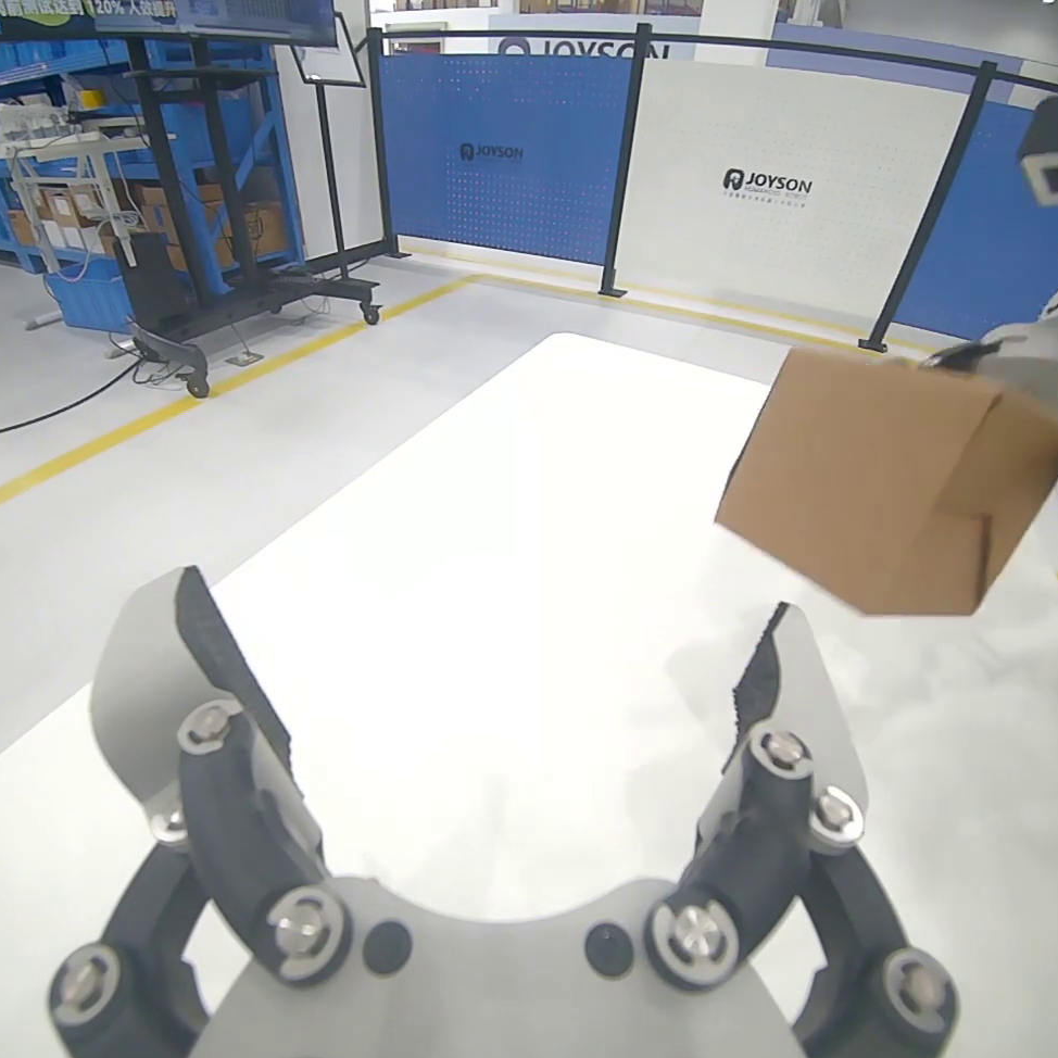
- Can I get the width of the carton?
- approx. 11.4 cm
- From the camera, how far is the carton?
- approx. 17.8 cm
